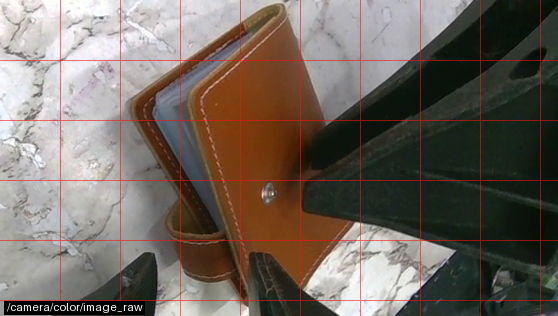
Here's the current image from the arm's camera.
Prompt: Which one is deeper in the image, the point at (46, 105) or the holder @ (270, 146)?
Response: holder @ (270, 146)

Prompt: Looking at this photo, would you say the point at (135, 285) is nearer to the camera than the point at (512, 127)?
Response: Yes

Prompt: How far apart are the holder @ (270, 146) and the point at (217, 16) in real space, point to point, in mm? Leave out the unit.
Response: 53

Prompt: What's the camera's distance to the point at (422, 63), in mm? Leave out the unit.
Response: 172

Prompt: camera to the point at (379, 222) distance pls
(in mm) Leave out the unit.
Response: 165

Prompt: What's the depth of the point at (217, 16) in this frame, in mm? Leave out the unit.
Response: 177

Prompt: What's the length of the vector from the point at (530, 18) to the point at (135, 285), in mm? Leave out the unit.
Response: 146

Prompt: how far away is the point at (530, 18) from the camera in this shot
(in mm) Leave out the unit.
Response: 162

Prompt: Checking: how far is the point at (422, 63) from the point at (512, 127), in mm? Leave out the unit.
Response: 43

